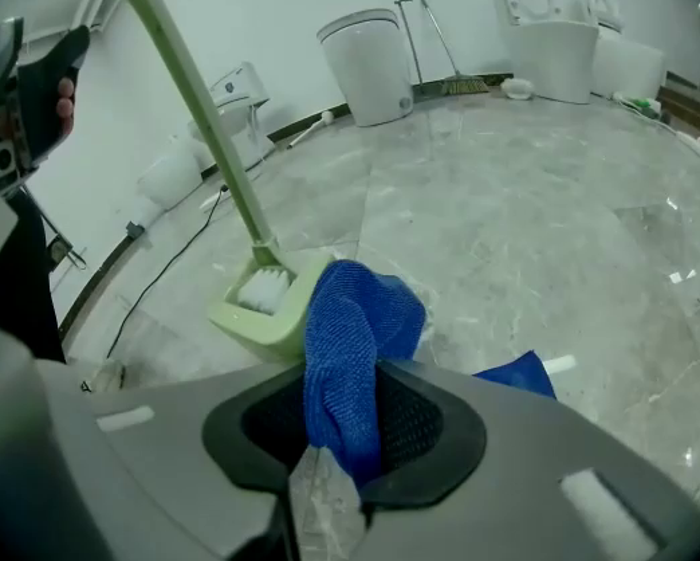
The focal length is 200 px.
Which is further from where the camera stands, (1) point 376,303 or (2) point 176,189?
(2) point 176,189

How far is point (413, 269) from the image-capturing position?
0.237 m

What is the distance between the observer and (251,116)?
988mm

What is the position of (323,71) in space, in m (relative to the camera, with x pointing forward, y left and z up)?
(1.059, 0.197, 1.555)

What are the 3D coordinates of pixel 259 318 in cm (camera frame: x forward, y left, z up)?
(11.6, 5.4, -2.4)

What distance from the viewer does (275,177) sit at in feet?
2.287

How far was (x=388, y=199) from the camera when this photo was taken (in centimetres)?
34.8

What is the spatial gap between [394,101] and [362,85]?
157 millimetres

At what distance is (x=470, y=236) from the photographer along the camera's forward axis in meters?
0.235

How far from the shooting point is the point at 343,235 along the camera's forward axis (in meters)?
0.323

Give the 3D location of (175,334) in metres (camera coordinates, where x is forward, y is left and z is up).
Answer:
(0.313, 0.331, -0.112)

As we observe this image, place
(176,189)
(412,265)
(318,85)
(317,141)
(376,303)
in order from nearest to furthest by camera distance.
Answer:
(376,303)
(412,265)
(317,141)
(318,85)
(176,189)

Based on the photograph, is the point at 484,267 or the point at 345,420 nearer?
the point at 345,420

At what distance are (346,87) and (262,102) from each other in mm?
837

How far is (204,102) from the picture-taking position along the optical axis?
7.4 cm

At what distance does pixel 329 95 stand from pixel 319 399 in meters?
1.887

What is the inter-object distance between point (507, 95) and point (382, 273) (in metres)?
1.200

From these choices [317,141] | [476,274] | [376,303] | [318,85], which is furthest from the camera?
[318,85]

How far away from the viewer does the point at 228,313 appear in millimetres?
129

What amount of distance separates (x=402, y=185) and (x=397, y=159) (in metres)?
0.152

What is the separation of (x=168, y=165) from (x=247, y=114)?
46.13 inches

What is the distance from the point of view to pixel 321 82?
1132 mm

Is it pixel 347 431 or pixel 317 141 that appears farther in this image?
pixel 317 141
